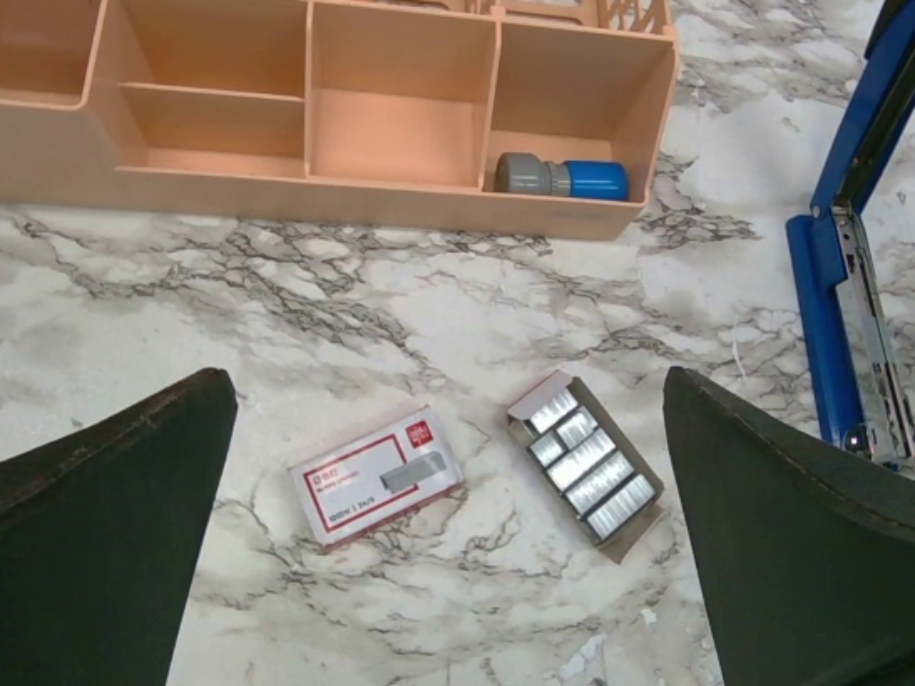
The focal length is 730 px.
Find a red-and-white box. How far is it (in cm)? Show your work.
Pixel: (363, 484)
Opposite edges: (305, 511), (447, 447)
Span in the image = √((447 − 305)² + (511 − 447)²) = 156 px
Real span ≈ 6.6 cm
Distance from the camera = focal length × real span ÷ span in the image = 730 × 6.6 ÷ 156 = 30.9 cm
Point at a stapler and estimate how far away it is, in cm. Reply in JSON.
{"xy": [862, 400], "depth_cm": 36.2}
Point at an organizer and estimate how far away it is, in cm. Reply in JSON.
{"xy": [39, 20], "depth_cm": 31.4}
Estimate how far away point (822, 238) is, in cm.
39.1
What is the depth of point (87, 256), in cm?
33.9
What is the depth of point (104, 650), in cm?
9.7
